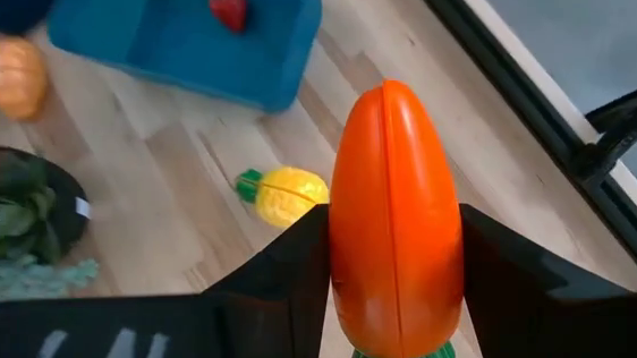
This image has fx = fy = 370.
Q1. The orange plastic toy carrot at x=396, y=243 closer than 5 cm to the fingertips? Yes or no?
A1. yes

